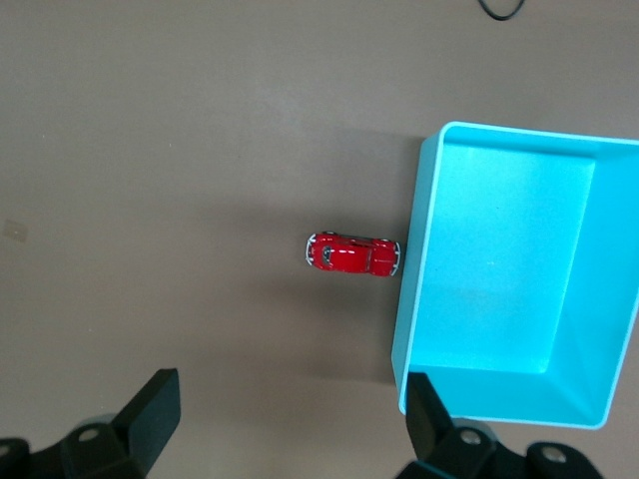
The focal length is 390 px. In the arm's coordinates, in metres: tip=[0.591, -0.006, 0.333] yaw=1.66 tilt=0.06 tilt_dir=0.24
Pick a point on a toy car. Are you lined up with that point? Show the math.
Toy car: at (331, 251)
Spot straight below the gripper: (308, 245)
Gap right in the picture: about 0.028 m
Gap up in the picture: about -0.004 m
Picture right, in the arm's axes = (cos(yaw), sin(yaw)) = (cos(1.66), sin(1.66)) = (-0.089, 0.996)
Picture up, in the arm's axes = (-sin(yaw), cos(yaw)) = (-0.996, -0.089)
Move = gap right * picture right + gap up * picture up = 0.028 * (-0.089, 0.996) + (-0.004) * (-0.996, -0.089) = (0.001, 0.028) m
New position = tip + move = (0.591, -0.006) + (0.001, 0.028) = (0.592, 0.022) m
Distance to move = sqrt(0.001^2 + 0.028^2) = 0.028 m
Lined up (within 0.02 m)? 0.028 >= 0.02, so no
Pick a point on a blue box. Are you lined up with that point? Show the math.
Blue box: at (517, 311)
Spot straight below the gripper: (308, 245)
Gap right in the picture: about 0.278 m
Gap up in the picture: about -0.097 m
Picture right, in the arm's axes = (cos(yaw), sin(yaw)) = (cos(1.66), sin(1.66)) = (-0.089, 0.996)
Picture up, in the arm's axes = (-sin(yaw), cos(yaw)) = (-0.996, -0.089)
Move = gap right * picture right + gap up * picture up = 0.278 * (-0.089, 0.996) + (-0.097) * (-0.996, -0.089) = (0.072, 0.286) m
New position = tip + move = (0.591, -0.006) + (0.072, 0.286) = (0.663, 0.280) m
Distance to move = sqrt(0.072^2 + 0.286^2) = 0.295 m
Lined up (within 0.02 m)? 0.295 >= 0.02, so no
